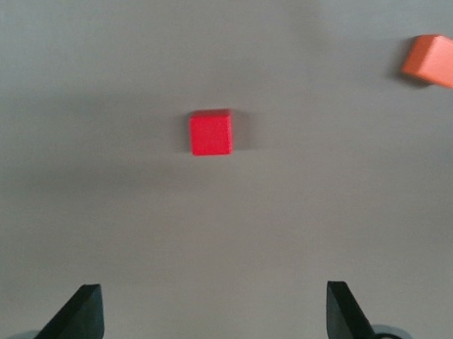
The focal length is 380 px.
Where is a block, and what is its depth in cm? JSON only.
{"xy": [438, 60], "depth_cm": 44.0}
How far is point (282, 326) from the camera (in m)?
0.591
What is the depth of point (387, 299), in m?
0.579
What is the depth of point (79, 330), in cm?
12.9
